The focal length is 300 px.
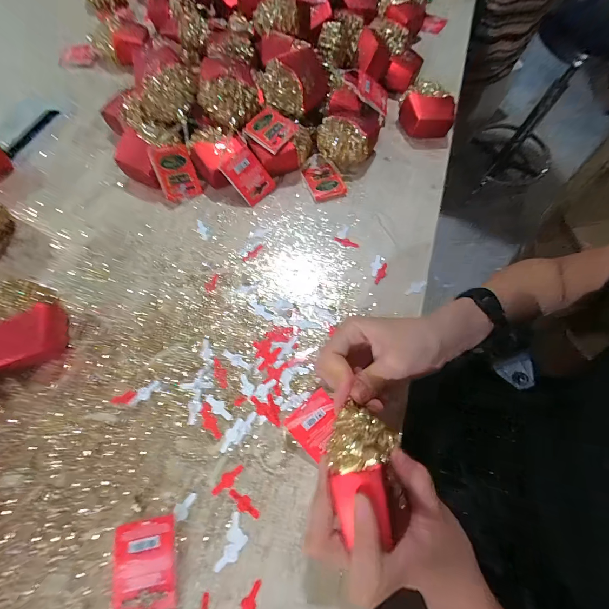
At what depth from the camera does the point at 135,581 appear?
0.727 ft

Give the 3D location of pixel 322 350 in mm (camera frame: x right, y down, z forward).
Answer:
(15, 37, 246)

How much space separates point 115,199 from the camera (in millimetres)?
386

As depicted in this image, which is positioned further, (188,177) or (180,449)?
(188,177)

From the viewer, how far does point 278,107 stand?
1.305 feet

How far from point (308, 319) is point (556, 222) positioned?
2.393 ft

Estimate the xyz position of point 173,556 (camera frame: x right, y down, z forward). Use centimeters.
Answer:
(-10.0, 19.2, 22.9)

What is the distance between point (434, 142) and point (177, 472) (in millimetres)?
525

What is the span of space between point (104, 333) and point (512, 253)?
1.434 meters

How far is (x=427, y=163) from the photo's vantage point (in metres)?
0.434

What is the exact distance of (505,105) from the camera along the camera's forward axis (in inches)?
59.34

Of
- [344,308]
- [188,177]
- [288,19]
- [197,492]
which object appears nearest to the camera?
[197,492]

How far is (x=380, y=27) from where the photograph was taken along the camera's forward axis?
0.505m

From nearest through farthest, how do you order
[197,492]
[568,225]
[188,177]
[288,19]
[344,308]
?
1. [197,492]
2. [344,308]
3. [188,177]
4. [288,19]
5. [568,225]

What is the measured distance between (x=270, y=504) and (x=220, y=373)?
0.120 metres

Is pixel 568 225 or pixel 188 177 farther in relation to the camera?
pixel 568 225

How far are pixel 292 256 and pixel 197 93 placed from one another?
0.232m

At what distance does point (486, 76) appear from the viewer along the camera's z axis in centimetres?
92.2

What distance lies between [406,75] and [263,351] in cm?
48.9

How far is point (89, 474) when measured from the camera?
0.836 ft

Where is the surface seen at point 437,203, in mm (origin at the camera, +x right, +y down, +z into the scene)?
(177, -134, 400)

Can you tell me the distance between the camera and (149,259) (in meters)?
0.347

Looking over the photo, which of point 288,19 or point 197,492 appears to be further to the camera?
point 288,19
